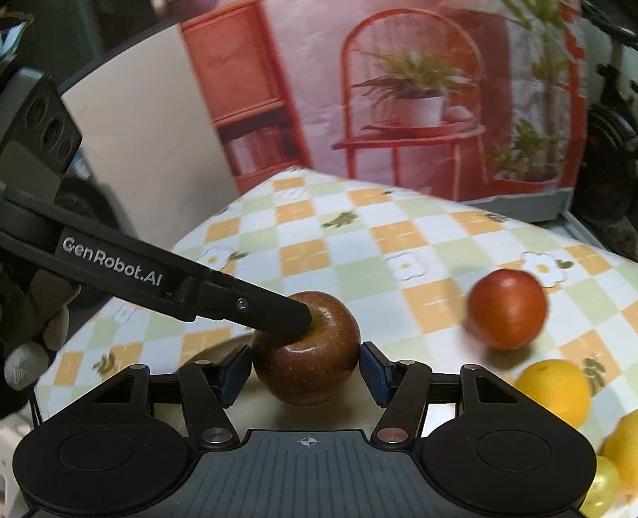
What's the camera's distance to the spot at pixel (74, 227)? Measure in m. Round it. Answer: 0.07 meters
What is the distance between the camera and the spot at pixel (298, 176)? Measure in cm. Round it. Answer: 52 centimeters
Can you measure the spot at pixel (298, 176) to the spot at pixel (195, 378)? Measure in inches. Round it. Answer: 19 inches
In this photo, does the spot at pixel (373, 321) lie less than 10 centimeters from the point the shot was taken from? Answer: no
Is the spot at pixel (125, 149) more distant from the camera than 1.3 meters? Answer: no
